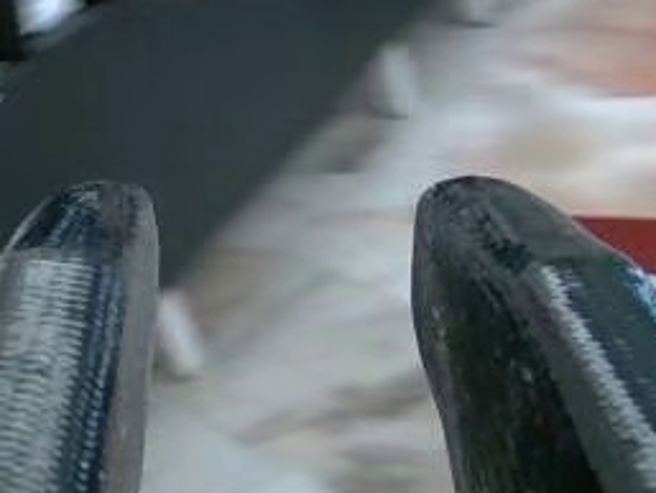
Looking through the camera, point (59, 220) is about 7.7 centimetres away.
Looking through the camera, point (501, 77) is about 36.1 centimetres away.
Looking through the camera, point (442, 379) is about 9.4 centimetres away.
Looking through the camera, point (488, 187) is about 9.1 centimetres away.
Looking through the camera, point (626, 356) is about 6.7 centimetres away.
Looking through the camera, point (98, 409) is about 6.1 centimetres away.
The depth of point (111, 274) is 7.1 centimetres.
